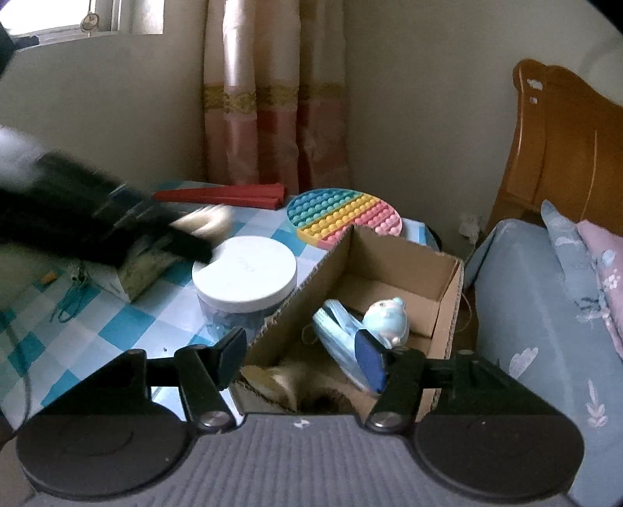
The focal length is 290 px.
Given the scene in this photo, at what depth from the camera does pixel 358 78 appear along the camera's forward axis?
3.007ft

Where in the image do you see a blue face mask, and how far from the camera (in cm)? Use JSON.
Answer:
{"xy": [335, 331], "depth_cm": 23.3}

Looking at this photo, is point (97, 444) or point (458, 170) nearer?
point (97, 444)

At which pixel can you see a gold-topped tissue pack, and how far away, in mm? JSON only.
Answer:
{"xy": [144, 265], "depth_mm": 318}

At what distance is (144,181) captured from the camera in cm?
54.6

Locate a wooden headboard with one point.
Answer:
[564,156]

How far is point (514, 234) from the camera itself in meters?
0.739

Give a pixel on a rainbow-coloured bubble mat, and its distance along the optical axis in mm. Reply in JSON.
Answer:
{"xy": [342, 216], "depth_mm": 477}

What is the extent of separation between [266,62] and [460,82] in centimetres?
74.4

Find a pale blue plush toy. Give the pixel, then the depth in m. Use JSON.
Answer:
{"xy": [389, 316], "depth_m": 0.248}

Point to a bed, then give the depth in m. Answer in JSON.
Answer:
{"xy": [545, 312], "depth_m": 0.479}

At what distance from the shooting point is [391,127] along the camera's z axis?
993 millimetres

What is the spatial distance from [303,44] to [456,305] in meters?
0.772

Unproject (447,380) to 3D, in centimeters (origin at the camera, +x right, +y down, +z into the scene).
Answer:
(4.7, 3.7, 8.2)

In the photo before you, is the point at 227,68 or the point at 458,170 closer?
the point at 227,68

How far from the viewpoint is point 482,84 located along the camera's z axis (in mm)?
758

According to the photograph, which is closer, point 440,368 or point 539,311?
point 440,368

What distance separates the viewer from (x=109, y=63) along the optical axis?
0.336 m

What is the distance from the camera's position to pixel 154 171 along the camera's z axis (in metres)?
0.568

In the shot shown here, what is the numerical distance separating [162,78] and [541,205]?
3.911 feet

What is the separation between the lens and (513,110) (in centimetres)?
75.1

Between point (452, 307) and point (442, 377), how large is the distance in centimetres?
17.8

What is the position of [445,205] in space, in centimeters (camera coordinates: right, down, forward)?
(59.5, -26.1, 108.9)
